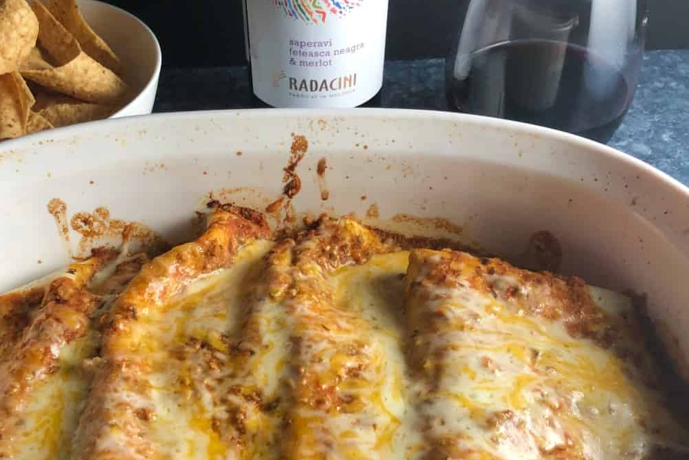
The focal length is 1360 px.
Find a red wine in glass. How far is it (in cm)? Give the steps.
Location: (543, 88)
Endpoints: (449, 74), (631, 97)
Apparent size = sqrt((631 - 449)^2 + (97 - 74)^2) = 183 px
Physical size: about 9.3 cm
Depth = focal length * physical size / apparent size = 1360 * 9.3 / 183 = 69.1 cm
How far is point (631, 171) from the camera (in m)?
0.64
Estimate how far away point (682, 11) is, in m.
0.86
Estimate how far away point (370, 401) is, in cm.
58.7
